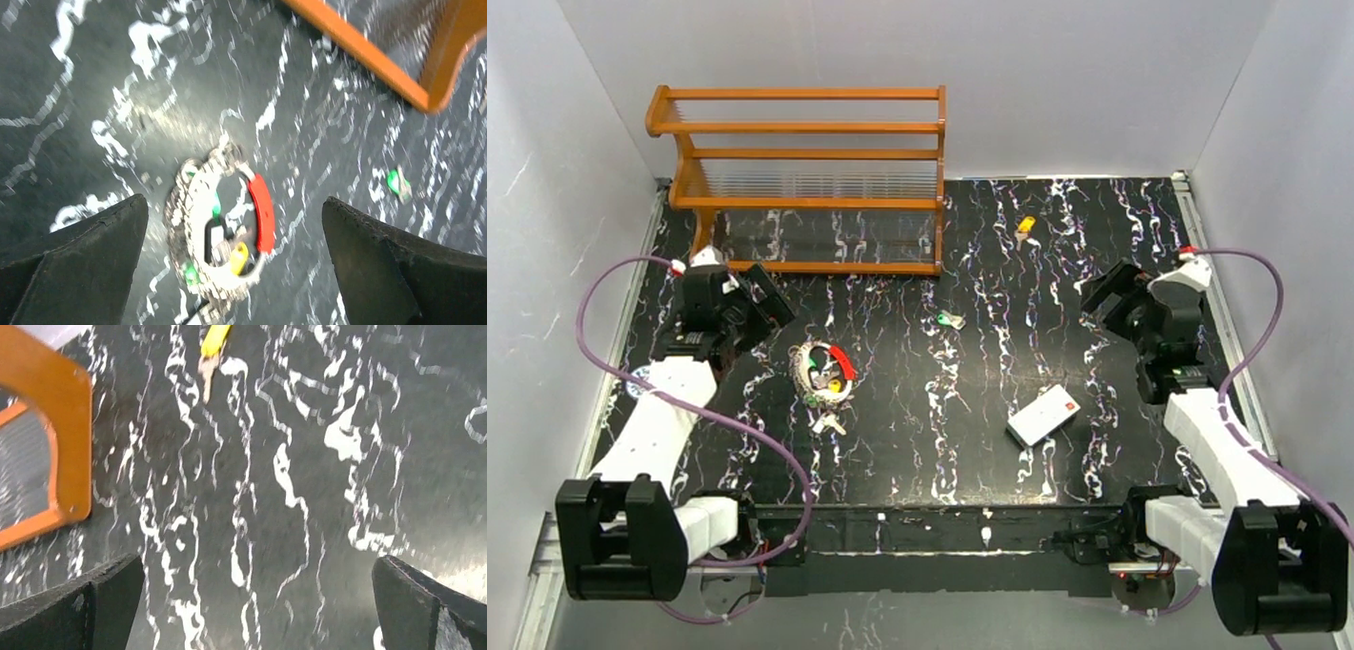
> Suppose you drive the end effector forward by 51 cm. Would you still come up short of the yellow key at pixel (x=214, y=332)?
Nope.
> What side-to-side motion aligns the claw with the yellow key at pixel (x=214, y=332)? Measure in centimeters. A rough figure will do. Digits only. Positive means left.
5
